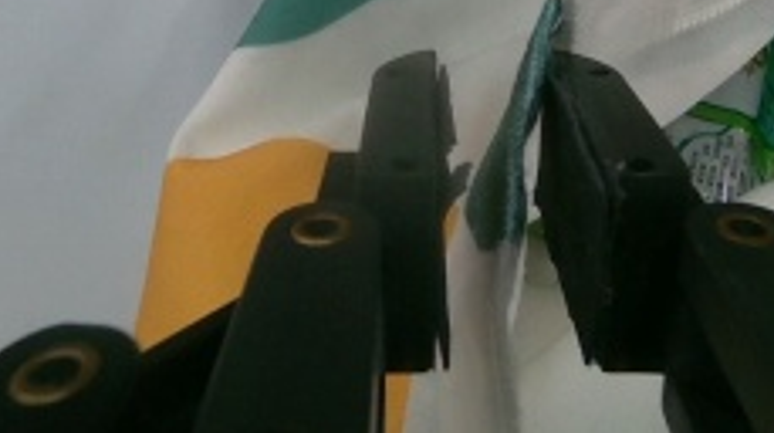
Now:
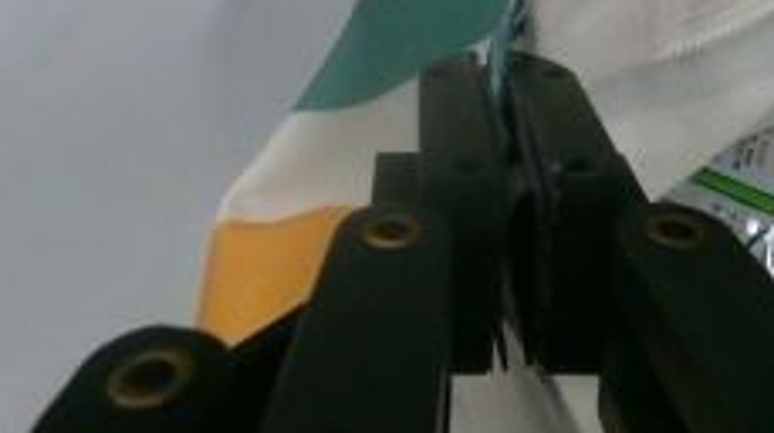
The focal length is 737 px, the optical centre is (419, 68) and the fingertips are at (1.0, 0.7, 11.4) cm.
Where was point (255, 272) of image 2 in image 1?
[205, 207]
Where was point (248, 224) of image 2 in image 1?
[198, 161]
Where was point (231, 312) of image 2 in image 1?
[183, 249]
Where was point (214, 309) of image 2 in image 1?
[167, 246]
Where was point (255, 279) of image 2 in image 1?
[205, 214]
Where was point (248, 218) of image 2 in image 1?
[198, 154]
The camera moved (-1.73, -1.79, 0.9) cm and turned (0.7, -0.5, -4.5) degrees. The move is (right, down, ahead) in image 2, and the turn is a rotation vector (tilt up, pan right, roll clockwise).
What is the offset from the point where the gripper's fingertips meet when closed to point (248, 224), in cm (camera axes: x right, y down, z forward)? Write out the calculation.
Same point in image 1: (198, 161)
Lens distortion: small
Corrected for the turn = (198, 161) rotated by (-0.7, 0.5, 4.5) degrees = (198, 153)
Parallax in y = 153 - 224 = -71 px
Pixels from centre = 153 - 68 = 85 px
Depth = (focal length · move down - pixels from centre · move ahead) / parallax = (737 · (-1.79) - 85 · 0.9) / (-71) = (-1319.23 - 76.5) / (-71) = -1395.73 / (-71) = 19.7 cm
Right of the camera = (x - centre x) · depth / focal length = (248 - 419) · 19.7 / 737 = -4.6 cm
Down from the camera = (y - centre y) · depth / focal length = (224 - 68) · 19.7 / 737 = 4.2 cm
Offset = (right, down, depth) - fingertips = (-4.6, 4.2, 19.7) - (1.0, 0.7, 11.4) = (-5.6, 3.5, 8.3) cm
Would closing now pinch that exact spot? no
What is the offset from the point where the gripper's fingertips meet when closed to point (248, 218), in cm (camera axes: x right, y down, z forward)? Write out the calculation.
Same point in image 1: (198, 154)
Lens distortion: small
Corrected for the turn = (198, 154) rotated by (-0.7, 0.5, 4.5) degrees = (198, 146)
Parallax in y = 146 - 218 = -72 px
Pixels from centre = 146 - 68 = 78 px
Depth = (focal length · move down - pixels from centre · move ahead) / parallax = (737 · (-1.79) - 78 · 0.9) / (-72) = (-1319.23 - 70.2) / (-72) = -1389.43 / (-72) = 19.3 cm
Right of the camera = (x - centre x) · depth / focal length = (248 - 419) · 19.3 / 737 = -4.5 cm
Down from the camera = (y - centre y) · depth / focal length = (218 - 68) · 19.3 / 737 = 3.9 cm
Offset = (right, down, depth) - fingertips = (-4.5, 3.9, 19.3) - (1.0, 0.7, 11.4) = (-5.5, 3.2, 7.9) cm
Would closing now pinch that exact spot? no
